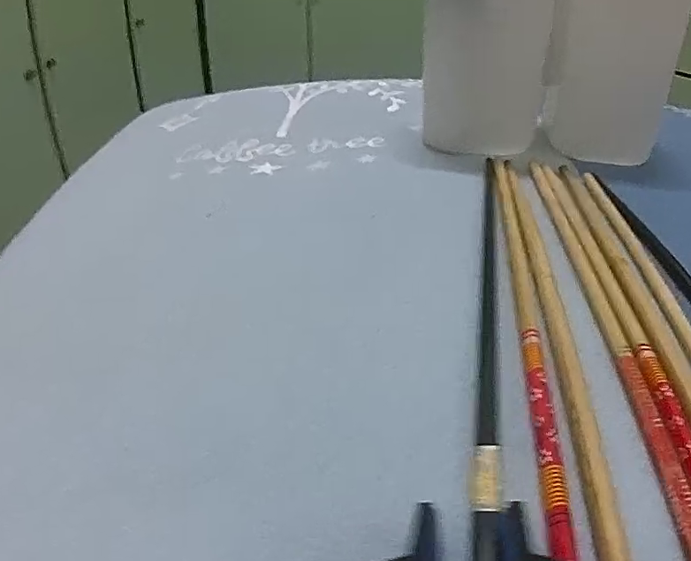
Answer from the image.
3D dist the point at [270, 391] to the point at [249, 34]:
83.2 inches
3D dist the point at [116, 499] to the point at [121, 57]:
72.2 inches
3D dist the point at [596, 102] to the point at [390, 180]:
5.0 inches
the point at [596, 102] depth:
10.9 inches
